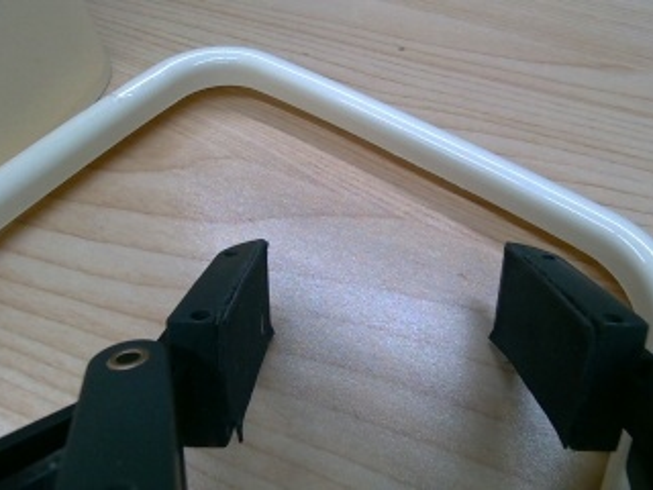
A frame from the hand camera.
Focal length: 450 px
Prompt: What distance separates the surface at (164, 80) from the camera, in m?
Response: 0.141

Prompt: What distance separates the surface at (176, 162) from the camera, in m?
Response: 0.137

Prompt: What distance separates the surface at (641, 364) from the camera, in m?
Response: 0.062

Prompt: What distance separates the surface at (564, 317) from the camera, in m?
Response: 0.069

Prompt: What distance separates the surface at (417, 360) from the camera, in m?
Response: 0.103

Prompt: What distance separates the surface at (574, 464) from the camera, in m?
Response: 0.090

